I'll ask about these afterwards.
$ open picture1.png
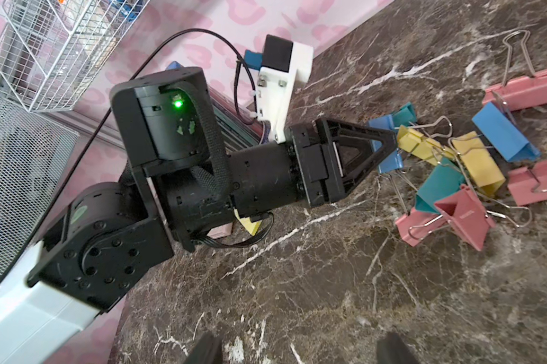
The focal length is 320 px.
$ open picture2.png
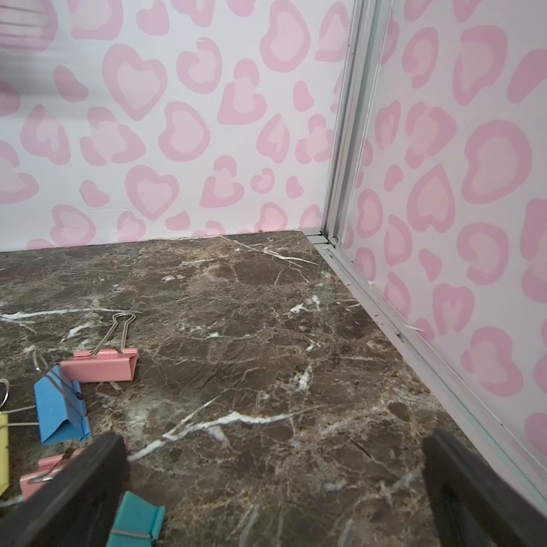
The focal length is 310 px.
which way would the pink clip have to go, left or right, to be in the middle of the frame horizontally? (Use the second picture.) Right.
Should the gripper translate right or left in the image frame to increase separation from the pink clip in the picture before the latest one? Left.
